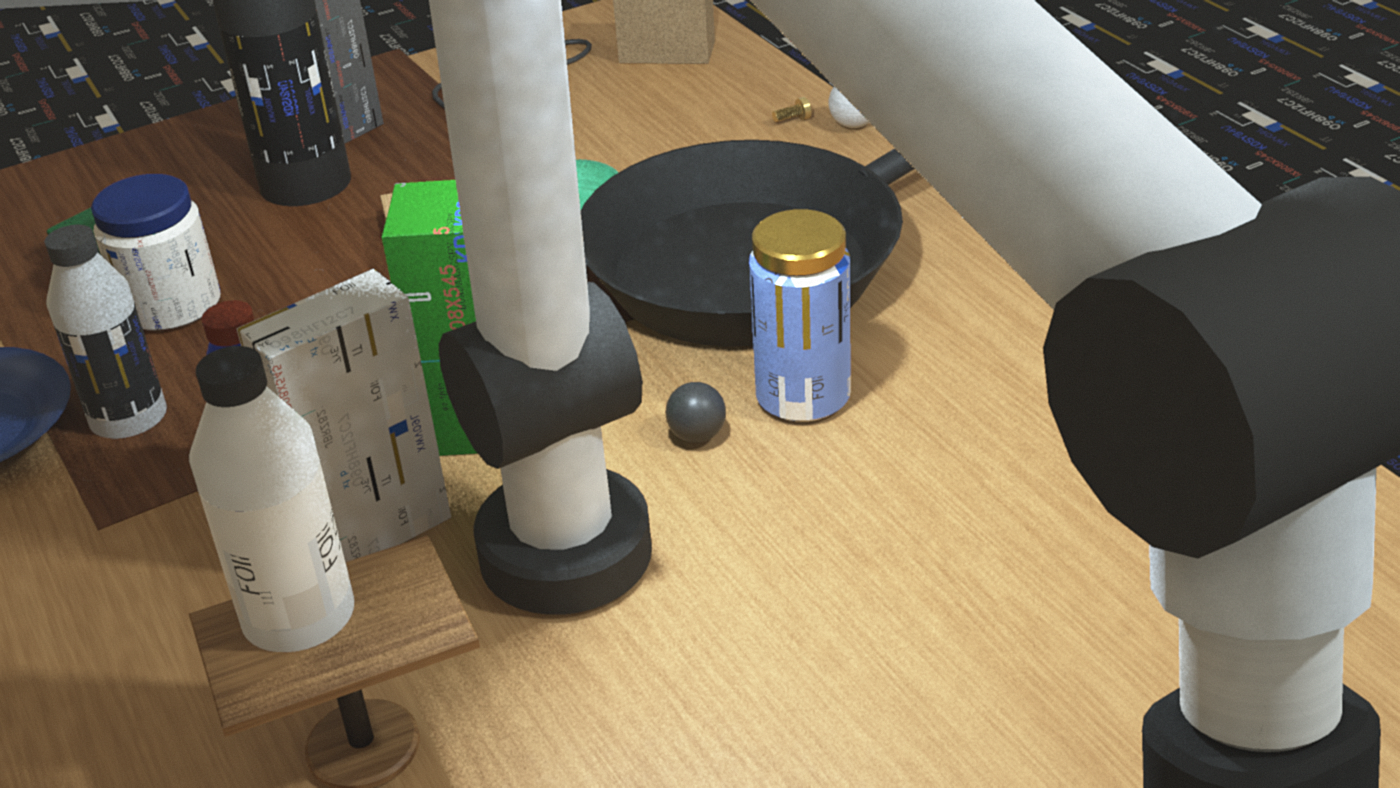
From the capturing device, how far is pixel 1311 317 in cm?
42.7

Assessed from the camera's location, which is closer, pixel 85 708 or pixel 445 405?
pixel 85 708

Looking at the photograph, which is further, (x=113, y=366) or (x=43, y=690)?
(x=113, y=366)

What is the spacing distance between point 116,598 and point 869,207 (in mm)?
605

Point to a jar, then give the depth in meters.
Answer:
(801,314), 1.068 meters

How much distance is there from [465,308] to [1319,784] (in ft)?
2.193

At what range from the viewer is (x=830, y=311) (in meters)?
1.073

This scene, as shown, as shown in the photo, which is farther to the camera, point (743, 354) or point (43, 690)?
point (743, 354)

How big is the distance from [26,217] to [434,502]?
561 mm

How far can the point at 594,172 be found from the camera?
4.494ft

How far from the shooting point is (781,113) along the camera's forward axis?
1.442 metres

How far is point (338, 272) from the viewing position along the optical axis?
130.5 cm

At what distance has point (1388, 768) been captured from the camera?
873 millimetres

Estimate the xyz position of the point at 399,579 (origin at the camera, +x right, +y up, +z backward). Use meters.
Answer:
(-0.157, -0.097, -0.890)

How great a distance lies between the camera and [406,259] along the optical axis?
1.027 metres

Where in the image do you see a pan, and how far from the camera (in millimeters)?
(709,222), 1324 millimeters

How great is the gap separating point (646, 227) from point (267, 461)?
0.579 meters

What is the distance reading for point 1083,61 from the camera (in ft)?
1.619

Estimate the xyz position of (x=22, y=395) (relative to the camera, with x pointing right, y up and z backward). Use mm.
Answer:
(-474, -1, -1191)
